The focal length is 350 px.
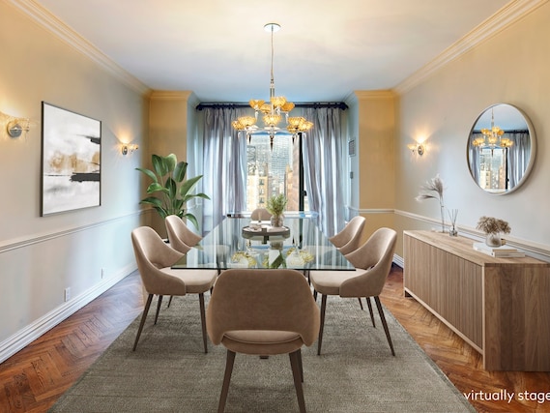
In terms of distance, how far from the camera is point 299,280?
5.48 feet

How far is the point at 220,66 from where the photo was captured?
4.22 metres

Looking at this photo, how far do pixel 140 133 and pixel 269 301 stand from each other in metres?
4.25

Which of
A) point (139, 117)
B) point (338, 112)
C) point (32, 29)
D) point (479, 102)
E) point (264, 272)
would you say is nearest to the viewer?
point (264, 272)

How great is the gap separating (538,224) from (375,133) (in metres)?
3.25

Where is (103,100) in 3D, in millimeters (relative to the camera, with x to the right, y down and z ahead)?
(-1980, -1229, 3986)

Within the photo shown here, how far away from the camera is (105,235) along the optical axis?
13.4 feet

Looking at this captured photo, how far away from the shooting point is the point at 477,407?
2049 millimetres

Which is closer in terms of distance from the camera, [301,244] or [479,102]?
[301,244]

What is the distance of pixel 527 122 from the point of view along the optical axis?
2.73 meters

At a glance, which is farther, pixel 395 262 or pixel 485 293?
pixel 395 262

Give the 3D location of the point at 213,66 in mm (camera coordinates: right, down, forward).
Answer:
(-749, -1690, 4209)

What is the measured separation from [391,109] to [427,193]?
1.76 m

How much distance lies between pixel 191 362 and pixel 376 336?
1498 mm

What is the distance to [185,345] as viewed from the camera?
2.69m

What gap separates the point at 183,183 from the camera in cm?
546

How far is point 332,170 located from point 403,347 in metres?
3.91

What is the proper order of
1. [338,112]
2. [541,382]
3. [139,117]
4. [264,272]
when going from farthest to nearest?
[338,112], [139,117], [541,382], [264,272]

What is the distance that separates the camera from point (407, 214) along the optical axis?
16.8 ft

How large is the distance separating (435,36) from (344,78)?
150 centimetres

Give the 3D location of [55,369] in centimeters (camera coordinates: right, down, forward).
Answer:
(-150, 112, 235)

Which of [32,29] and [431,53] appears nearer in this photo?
[32,29]

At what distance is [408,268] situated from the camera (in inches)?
153
